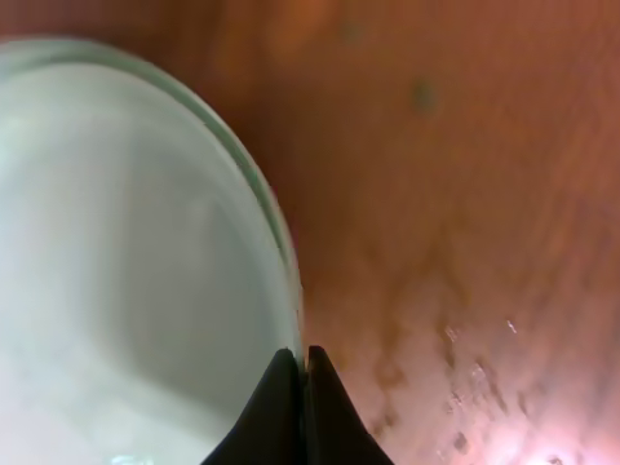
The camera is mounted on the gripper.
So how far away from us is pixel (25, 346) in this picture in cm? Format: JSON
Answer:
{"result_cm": 16.5}
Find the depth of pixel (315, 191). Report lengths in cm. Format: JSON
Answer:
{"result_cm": 16.0}
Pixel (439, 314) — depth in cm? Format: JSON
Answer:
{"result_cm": 15.4}
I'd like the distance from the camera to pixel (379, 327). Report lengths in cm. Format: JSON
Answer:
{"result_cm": 15.6}
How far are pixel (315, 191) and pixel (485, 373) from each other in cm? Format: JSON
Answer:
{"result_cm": 9.0}
